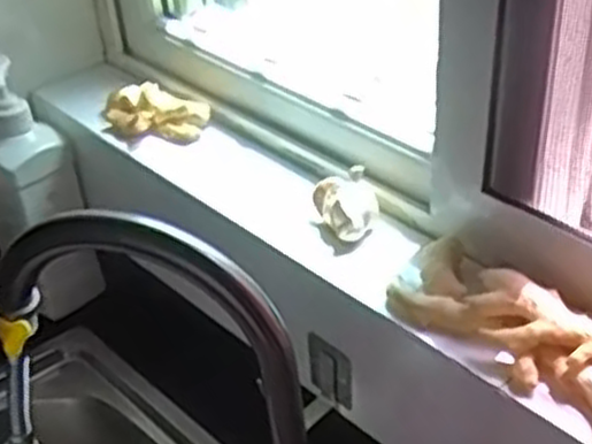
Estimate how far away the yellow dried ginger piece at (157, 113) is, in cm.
84.4
